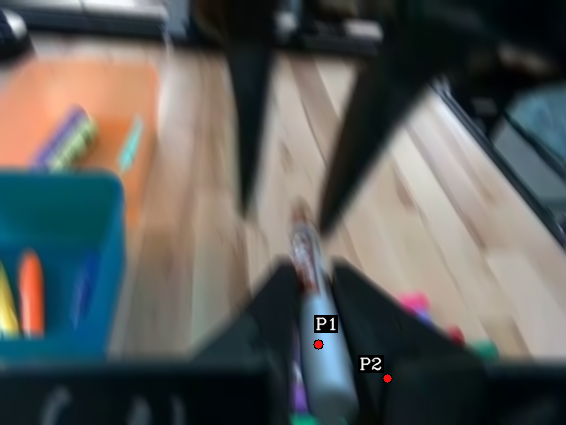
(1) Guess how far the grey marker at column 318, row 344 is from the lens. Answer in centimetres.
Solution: approx. 7.7 cm
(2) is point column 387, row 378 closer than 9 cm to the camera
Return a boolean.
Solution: true
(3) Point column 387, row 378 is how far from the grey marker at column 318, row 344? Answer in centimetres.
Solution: approx. 1.7 cm
